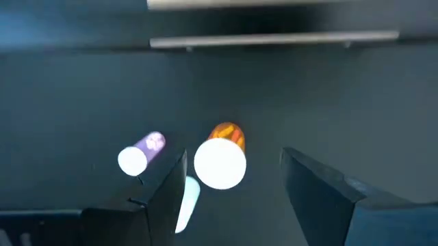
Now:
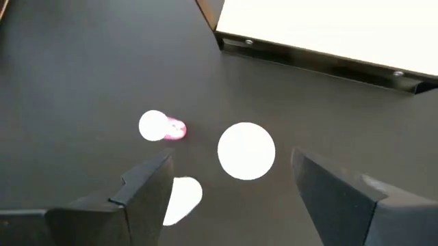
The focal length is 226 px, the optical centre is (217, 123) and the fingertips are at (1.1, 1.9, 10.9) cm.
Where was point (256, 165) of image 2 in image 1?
[231, 172]
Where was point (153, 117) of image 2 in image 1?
[129, 155]
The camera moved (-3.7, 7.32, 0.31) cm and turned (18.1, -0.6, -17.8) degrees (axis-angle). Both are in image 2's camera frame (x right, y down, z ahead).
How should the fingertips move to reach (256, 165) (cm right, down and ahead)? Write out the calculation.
Same point in image 1: (231, 172)
Lens distortion: small
Without the rotation = (231, 172) rotated by (-18.1, 0.6, 17.8) degrees = (206, 257)
Parallax in y = 257 − 165 = 92 px
Pixels from centre = 257 − 123 = 134 px
Depth = (focal length × move down − pixels from centre × move ahead) / parallax = (226 × 7.32 − 134 × 0.31) / 92 = (1654.32 − 41.54) / 92 = 1612.78 / 92 = 17.5 cm
Right of the camera = (x − centre x) × depth / focal length = (256 − 217) × 17.5 / 226 = 3.0 cm
Down from the camera = (y − centre y) × depth / focal length = (165 − 123) × 17.5 / 226 = 3.3 cm
From the fingertips = (right, down, depth) − fingertips = (3.0, 3.3, 17.5) − (1.1, 1.9, 10.9) = (1.9, 1.4, 6.6) cm
If I closed now, would that point be between the fingertips? no
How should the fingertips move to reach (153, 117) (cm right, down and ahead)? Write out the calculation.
Same point in image 1: (129, 155)
Lens distortion: small
Without the rotation = (129, 155) rotated by (-18.1, 0.6, 17.8) degrees = (107, 200)
Parallax in y = 200 − 117 = 83 px
Pixels from centre = 200 − 123 = 77 px
Depth = (focal length × move down − pixels from centre × move ahead) / parallax = (226 × 7.32 − 77 × 0.31) / 83 = (1654.32 − 23.87) / 83 = 1630.45 / 83 = 19.6 cm
Right of the camera = (x − centre x) × depth / focal length = (153 − 217) × 19.6 / 226 = -5.6 cm
Down from the camera = (y − centre y) × depth / focal length = (117 − 123) × 19.6 / 226 = -0.5 cm
From the fingertips = (right, down, depth) − fingertips = (-5.6, -0.5, 19.6) − (1.1, 1.9, 10.9) = (-6.7, -2.4, 8.7) cm
If I closed now, would that point be between the fingertips? no
